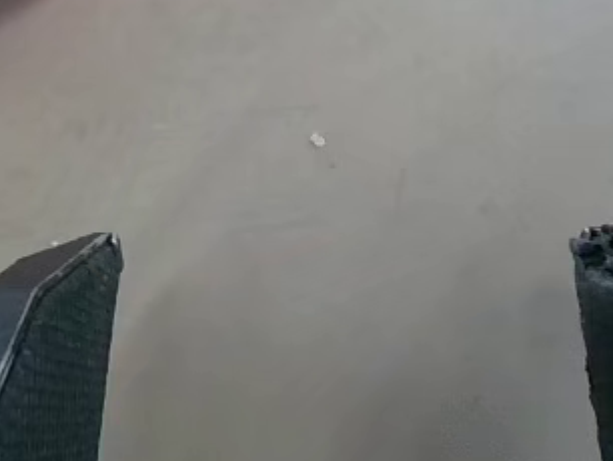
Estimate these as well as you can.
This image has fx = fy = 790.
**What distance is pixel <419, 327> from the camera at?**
11.7 centimeters

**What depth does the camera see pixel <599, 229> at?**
9.8 centimeters

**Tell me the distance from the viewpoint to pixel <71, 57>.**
16.4 centimeters

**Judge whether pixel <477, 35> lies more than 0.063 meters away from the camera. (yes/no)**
yes

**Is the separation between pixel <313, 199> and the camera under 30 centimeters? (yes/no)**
yes

